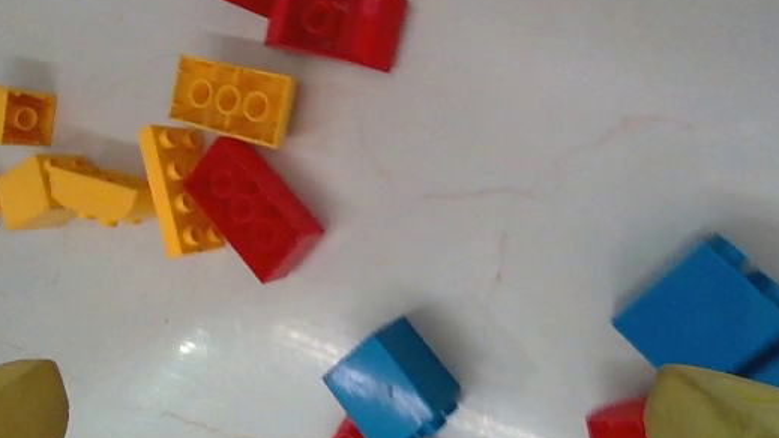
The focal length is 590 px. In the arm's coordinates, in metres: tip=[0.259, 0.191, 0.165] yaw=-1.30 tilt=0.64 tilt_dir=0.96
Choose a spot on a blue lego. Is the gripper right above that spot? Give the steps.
Blue lego: pixel (397, 390)
Spot straight below the gripper: (522, 272)
Offset right in the image ≈ -0.041 m
Offset up in the image ≈ -0.044 m
Image right, in the arm's axes = (cos(yaw), sin(yaw)) = (cos(-1.30), sin(-1.30)) = (0.267, -0.964)
Image up, in the arm's axes = (-sin(yaw), cos(yaw)) = (0.964, 0.267)
Move = offset right × image right + offset up × image up = -0.041 × (0.267, -0.964) + (-0.044) × (0.964, 0.267) = (-0.053, 0.028) m
Goal = tip + move = (0.259, 0.191) + (-0.053, 0.028) = (0.206, 0.219) m
Distance to move = √((-0.053)² + 0.028²) = 0.060 m
Lined up (within 0.02 m)? 0.060 ≥ 0.02, so no
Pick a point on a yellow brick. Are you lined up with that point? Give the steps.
Yellow brick: pixel (239, 102)
Spot straight below the gripper: (522, 272)
Offset right in the image ≈ -0.119 m
Offset up in the image ≈ 0.071 m
Image right, in the arm's axes = (cos(yaw), sin(yaw)) = (cos(-1.30), sin(-1.30)) = (0.267, -0.964)
Image up, in the arm's axes = (-sin(yaw), cos(yaw)) = (0.964, 0.267)
Move = offset right × image right + offset up × image up = -0.119 × (0.267, -0.964) + 0.071 × (0.964, 0.267) = (0.037, 0.134) m
Goal = tip + move = (0.259, 0.191) + (0.037, 0.134) = (0.296, 0.325) m
Distance to move = √(0.037² + 0.134²) = 0.139 m
Lined up (within 0.02 m)? 0.139 ≥ 0.02, so no
